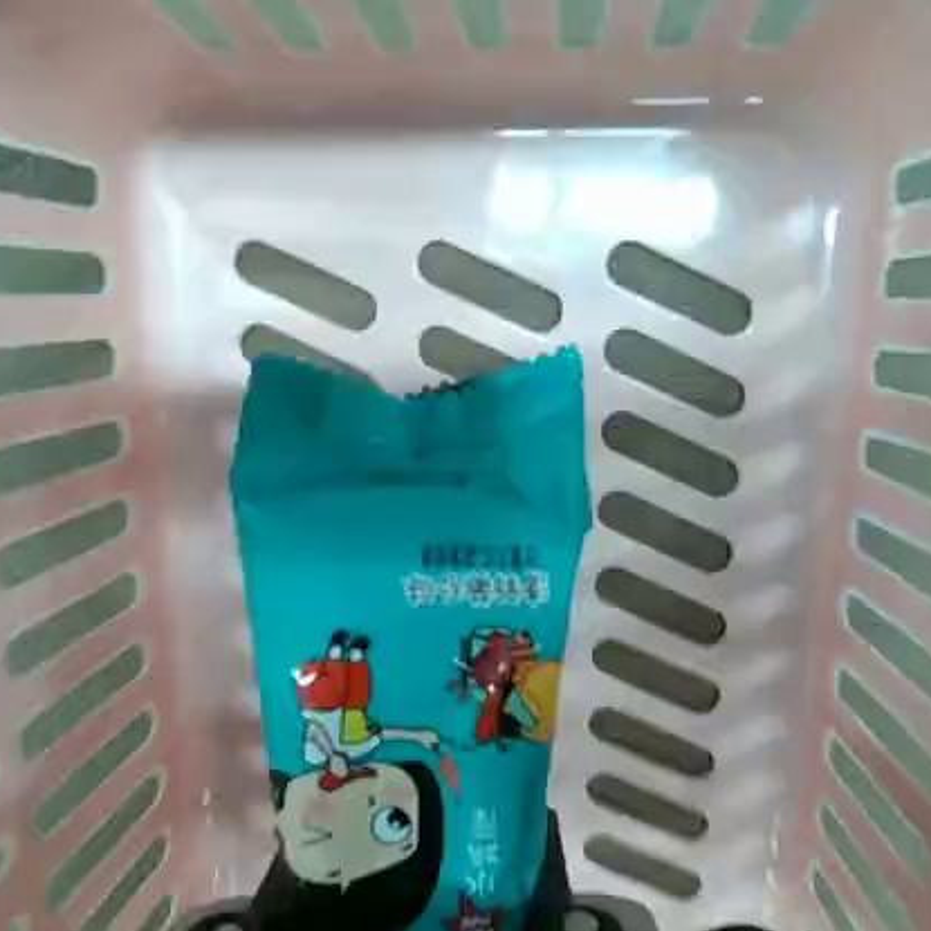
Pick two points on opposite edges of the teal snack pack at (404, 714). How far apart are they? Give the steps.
Actual size ≈ 3.6 cm
Endpoints: (263, 718), (555, 710)
Apparent size = √((555 − 263)² + (718 − 710)²) = 292 px
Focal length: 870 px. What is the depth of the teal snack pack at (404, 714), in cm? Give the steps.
Distance = focal length × actual size ÷ apparent size = 870 × 3.6 ÷ 292 = 10.7 cm
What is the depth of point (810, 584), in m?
0.20
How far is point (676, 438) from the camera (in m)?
0.20
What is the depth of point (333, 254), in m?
0.19
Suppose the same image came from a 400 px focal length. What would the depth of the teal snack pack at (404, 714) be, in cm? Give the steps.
Distance = focal length × actual size ÷ apparent size = 400 × 3.6 ÷ 292 = 4.9 cm
